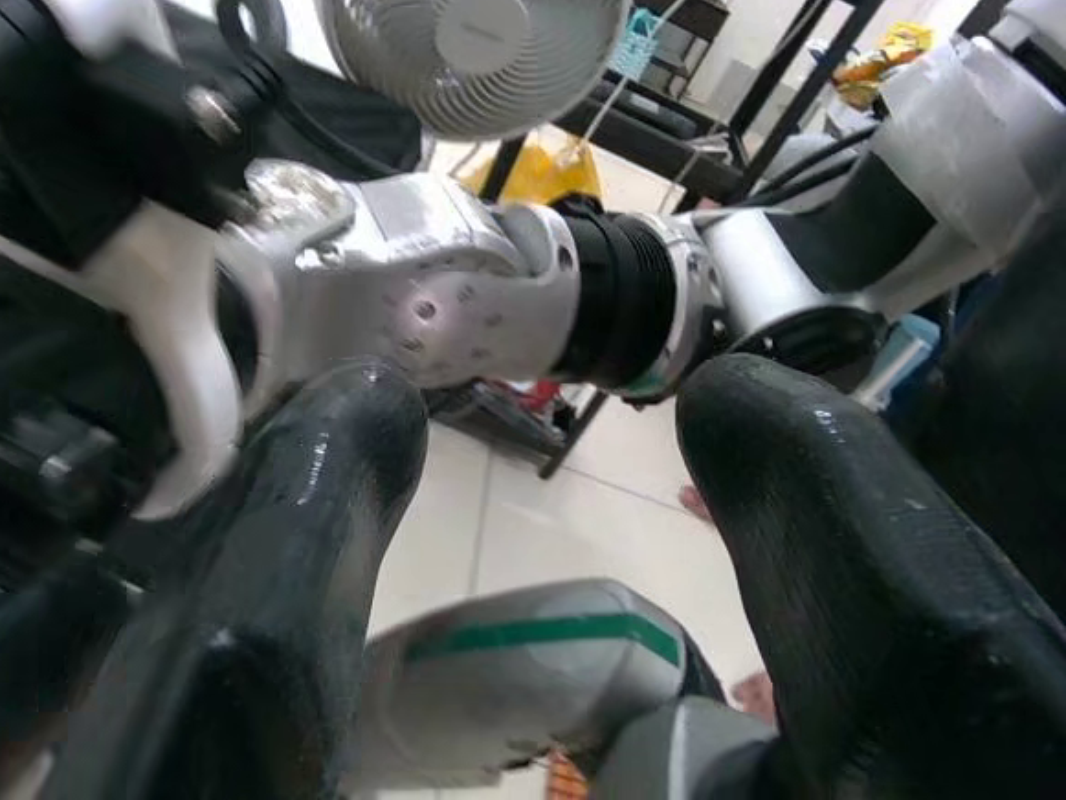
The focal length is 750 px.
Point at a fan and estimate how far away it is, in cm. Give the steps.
Location: (481, 21)
Edge pixels: (325, 29), (621, 29)
Apparent size = 621 - 325 = 296 px
True size ≈ 26.0 cm
Depth = focal length × true size / apparent size = 750 × 26.0 / 296 = 65.9 cm
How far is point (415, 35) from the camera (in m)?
0.658
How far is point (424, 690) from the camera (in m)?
0.417
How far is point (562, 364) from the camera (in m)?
0.256
